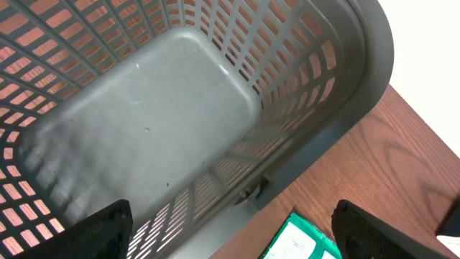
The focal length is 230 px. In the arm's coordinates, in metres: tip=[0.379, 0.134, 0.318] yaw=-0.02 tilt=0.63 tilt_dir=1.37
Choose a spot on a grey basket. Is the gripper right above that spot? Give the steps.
Grey basket: pixel (159, 130)
Going straight down, the gripper lands at: (206, 178)
Error right in the image ≈ -0.085 m
Error up in the image ≈ 0.082 m
Image right, in the arm's axes = (cos(yaw), sin(yaw)) = (cos(-0.02), sin(-0.02)) = (1.000, -0.020)
Image up, in the arm's axes = (-sin(yaw), cos(yaw)) = (0.020, 1.000)
Move = error right * image right + error up * image up = -0.085 * (1.000, -0.020) + 0.082 * (0.020, 1.000) = (-0.083, 0.084) m
Target = tip + move = (0.379, 0.134) + (-0.083, 0.084) = (0.296, 0.218) m
Length of the move = sqrt((-0.083)^2 + 0.084^2) = 0.118 m
Lined up (within 0.02 m)? 0.118 >= 0.02, so no
